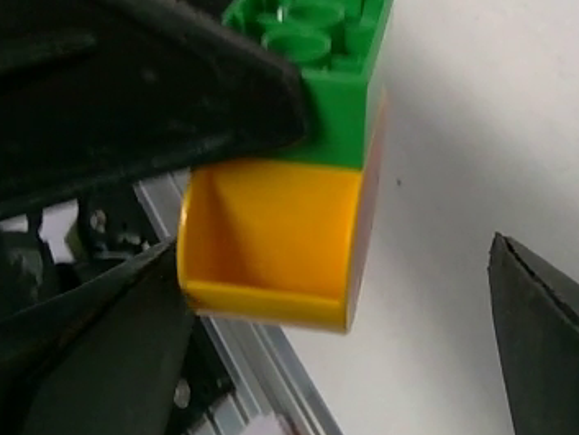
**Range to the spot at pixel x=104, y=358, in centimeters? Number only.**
10.6

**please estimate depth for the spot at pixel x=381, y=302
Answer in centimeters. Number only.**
34.7

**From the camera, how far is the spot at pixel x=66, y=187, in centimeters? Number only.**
11.6

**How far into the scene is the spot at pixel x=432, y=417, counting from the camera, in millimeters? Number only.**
326

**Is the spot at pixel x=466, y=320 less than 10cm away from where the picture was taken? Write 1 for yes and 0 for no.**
0

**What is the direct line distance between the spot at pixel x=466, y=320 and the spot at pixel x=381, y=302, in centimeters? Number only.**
5.2

